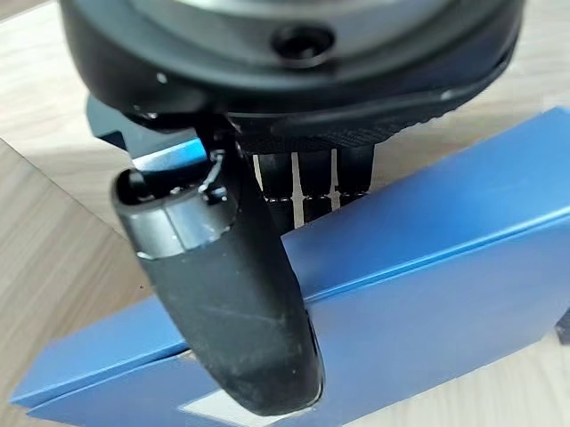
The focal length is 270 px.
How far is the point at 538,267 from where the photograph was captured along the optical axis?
0.298 feet

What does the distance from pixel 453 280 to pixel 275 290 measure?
6.2cm

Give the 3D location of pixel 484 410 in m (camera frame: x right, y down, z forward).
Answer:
(0.149, 0.141, 0.199)

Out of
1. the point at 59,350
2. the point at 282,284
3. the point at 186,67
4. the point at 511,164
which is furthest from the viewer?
the point at 59,350

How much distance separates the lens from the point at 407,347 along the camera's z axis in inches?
4.83

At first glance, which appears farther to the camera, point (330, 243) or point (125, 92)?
point (330, 243)

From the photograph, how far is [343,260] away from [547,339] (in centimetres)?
23.9

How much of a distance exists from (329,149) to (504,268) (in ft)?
0.23

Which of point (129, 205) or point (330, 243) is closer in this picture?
point (129, 205)

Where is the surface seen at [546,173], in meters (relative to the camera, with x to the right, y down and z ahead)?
(0.081, -0.015, 0.083)

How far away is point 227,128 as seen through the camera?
0.06 meters

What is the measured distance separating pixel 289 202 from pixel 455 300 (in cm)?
8.1

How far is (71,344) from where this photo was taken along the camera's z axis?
0.12 meters

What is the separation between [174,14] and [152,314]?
0.11 m

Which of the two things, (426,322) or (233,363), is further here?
(426,322)

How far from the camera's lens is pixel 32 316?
12.93 inches

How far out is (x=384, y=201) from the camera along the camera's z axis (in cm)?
10.8

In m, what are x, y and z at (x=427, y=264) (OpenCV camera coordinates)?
(0.043, 0.013, 0.081)

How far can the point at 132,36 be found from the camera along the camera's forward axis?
42 millimetres

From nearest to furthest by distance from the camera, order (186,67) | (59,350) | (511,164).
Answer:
(186,67) < (511,164) < (59,350)

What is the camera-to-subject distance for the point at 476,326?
0.397 feet

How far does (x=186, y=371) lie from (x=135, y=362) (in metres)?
0.02

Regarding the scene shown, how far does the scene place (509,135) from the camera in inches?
4.02
